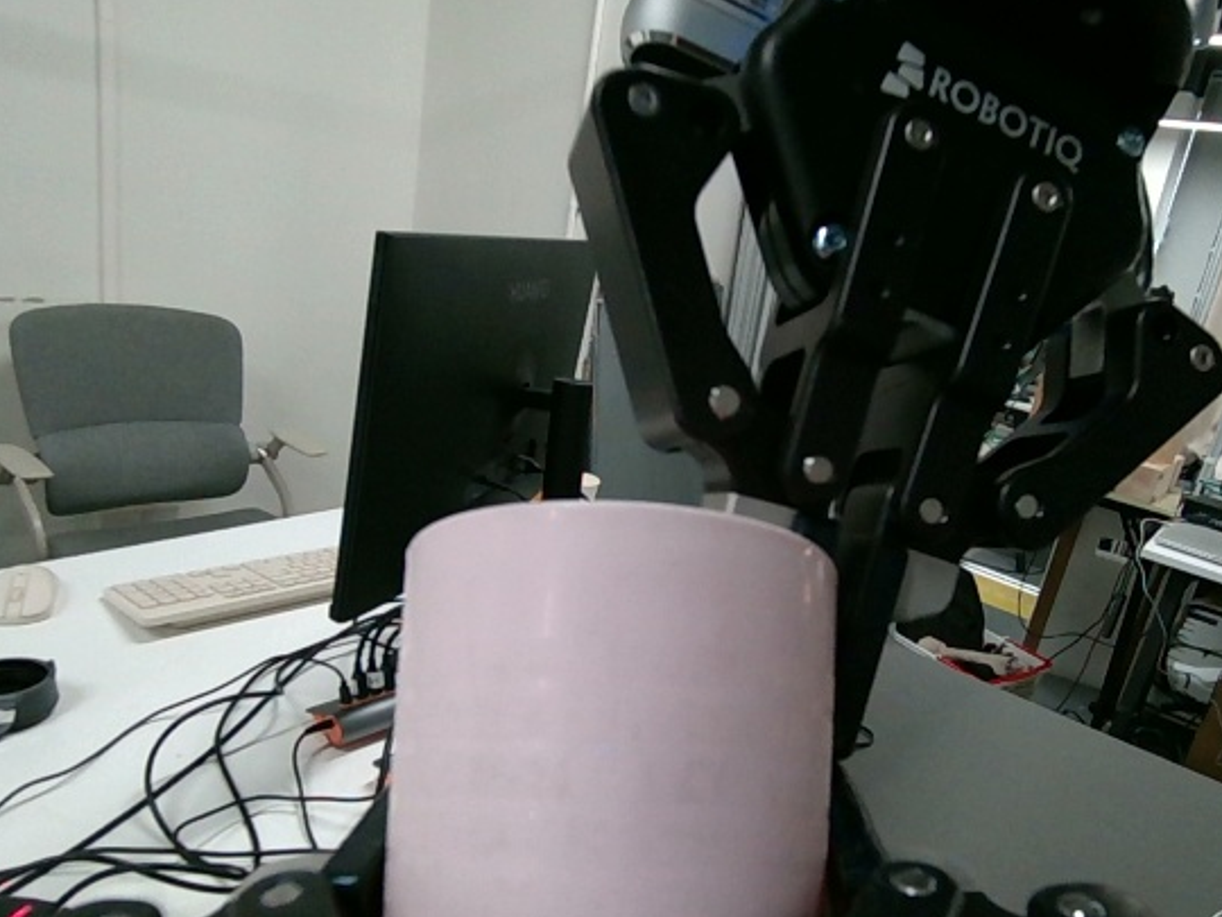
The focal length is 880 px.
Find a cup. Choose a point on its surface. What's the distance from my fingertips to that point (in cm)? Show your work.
Where the fingertips would meet: pixel (626, 834), depth ≈ 16.4 cm
Cup: pixel (612, 789), depth ≈ 10.6 cm
Forward = object depth − fingertip depth = 10.6 − 16.4 = -5.8 cm
Right of the fingertips ≈ 0.2 cm
Down from the fingertips ≈ -2.8 cm
Total distance = √(forward² + right² + down²) = √((-5.8)² + 0.2² + (-2.8)²) = 6.4 cm
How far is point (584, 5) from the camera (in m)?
2.078
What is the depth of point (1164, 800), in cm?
94.8
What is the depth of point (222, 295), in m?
2.172
